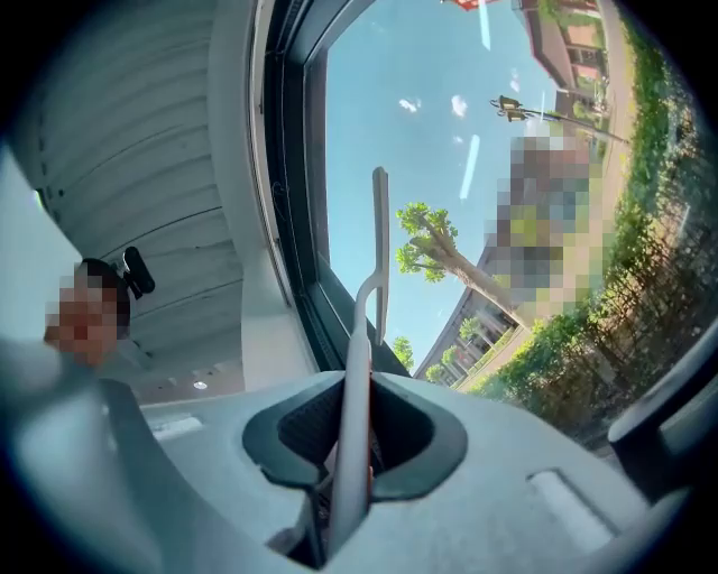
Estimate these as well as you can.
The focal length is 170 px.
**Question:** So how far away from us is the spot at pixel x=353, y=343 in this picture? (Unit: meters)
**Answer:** 0.111m.

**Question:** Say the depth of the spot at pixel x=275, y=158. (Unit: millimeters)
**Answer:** 339mm.

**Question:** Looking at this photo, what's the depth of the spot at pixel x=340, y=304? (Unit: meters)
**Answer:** 0.591m.

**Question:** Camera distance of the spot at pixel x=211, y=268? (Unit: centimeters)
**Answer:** 119.3cm.

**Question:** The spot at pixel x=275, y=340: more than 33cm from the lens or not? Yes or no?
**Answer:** Yes.

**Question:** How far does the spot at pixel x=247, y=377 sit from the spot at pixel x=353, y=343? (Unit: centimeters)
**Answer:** 51.2cm.

